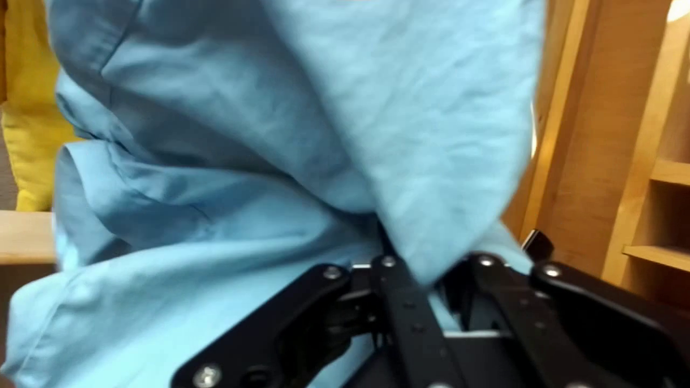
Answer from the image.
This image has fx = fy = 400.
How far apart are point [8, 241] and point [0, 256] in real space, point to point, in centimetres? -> 2.8 cm
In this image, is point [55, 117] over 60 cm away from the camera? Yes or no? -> no
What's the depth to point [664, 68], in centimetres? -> 39.1 cm
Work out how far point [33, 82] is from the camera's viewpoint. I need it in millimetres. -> 436 mm
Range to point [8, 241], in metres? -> 0.294 m
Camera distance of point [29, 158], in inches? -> 18.2 in
